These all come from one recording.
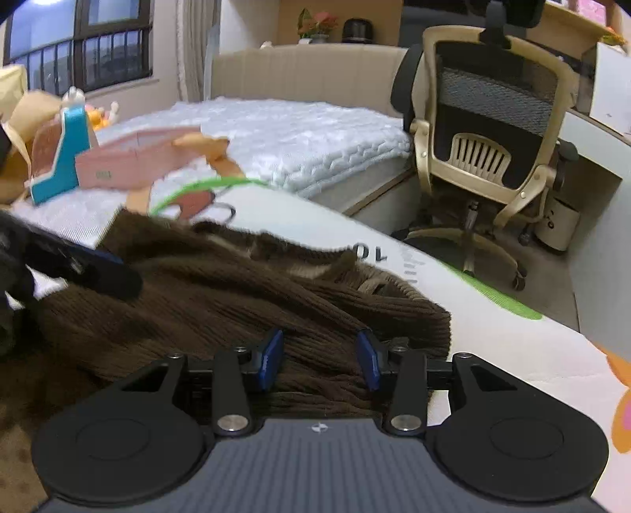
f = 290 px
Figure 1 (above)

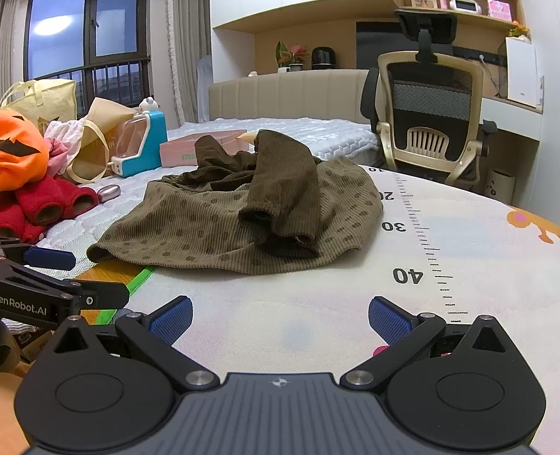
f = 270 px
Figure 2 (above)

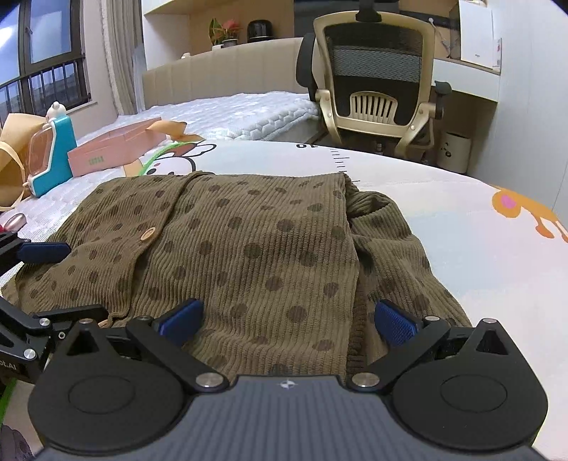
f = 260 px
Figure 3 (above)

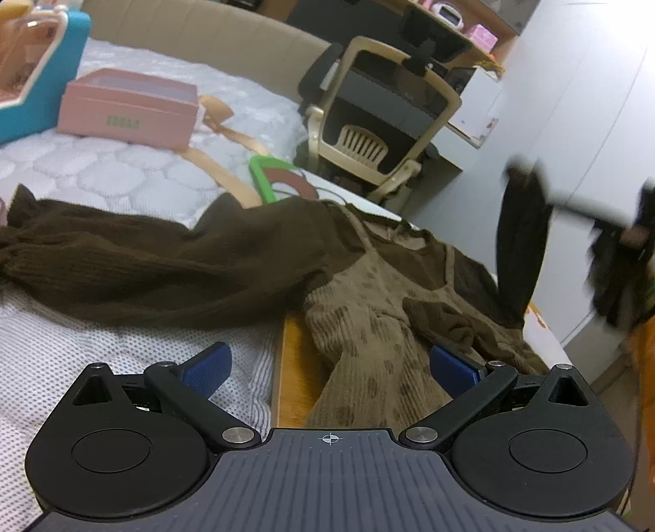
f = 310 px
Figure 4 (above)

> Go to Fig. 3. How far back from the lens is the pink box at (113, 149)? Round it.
45 centimeters
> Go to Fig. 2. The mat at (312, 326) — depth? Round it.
18 centimeters
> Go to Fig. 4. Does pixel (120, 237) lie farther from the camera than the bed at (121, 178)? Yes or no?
no
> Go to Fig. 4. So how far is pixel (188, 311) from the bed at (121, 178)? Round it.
20 centimeters
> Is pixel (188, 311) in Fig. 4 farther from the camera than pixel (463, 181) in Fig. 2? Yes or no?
no
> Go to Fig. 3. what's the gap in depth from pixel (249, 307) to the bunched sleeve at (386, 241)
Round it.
3 centimeters
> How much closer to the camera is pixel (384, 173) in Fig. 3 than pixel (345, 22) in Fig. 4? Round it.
109 centimeters
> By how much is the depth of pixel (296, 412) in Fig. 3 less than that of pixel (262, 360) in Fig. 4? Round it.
16 centimeters
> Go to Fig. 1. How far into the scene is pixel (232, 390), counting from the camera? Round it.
7 centimeters
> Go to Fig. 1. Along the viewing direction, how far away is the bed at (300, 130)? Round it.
73 centimeters
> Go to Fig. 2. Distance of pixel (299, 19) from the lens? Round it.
171 centimeters
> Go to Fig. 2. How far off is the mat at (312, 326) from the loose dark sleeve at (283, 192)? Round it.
15 centimeters
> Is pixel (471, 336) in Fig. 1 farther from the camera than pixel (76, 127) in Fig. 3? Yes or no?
no
